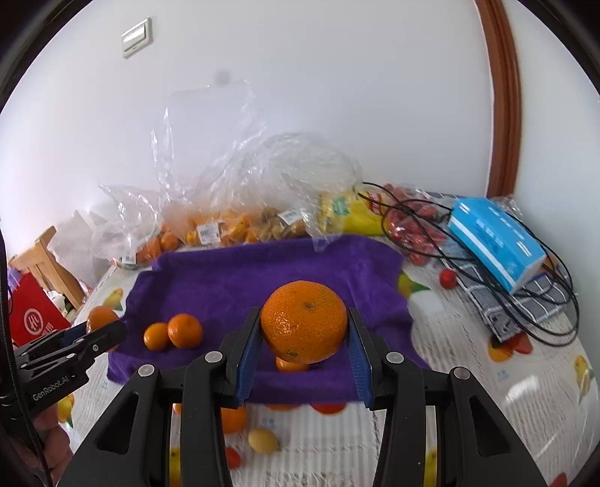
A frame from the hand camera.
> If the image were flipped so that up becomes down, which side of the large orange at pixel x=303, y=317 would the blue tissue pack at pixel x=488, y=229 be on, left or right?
right
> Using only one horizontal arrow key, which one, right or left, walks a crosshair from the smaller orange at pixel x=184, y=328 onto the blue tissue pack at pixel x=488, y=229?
right
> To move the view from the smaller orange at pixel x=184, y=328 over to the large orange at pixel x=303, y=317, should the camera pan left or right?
right
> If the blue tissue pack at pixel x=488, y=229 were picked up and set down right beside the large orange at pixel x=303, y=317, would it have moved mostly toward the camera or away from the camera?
toward the camera
